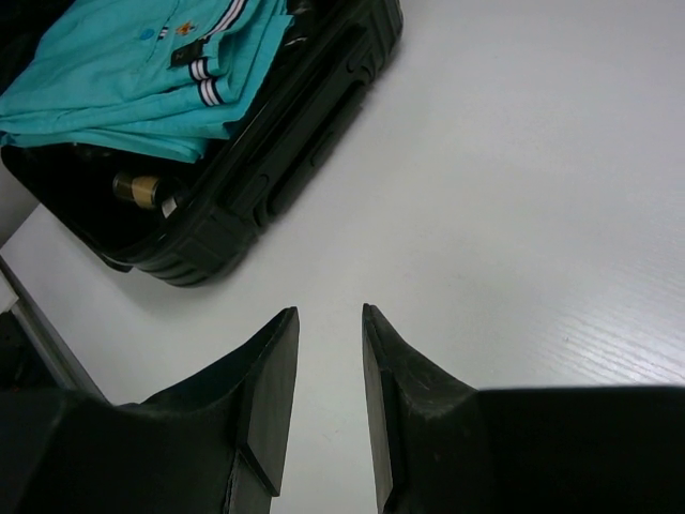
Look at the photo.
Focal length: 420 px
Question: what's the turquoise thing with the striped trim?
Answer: a piece of clothing

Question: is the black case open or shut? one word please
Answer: open

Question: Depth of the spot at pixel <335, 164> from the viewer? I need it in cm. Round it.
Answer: 45

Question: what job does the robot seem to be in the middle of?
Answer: packing or unpacking a suitcase

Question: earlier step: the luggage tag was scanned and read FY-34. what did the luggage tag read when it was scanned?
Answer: the luggage tag read FY-34.

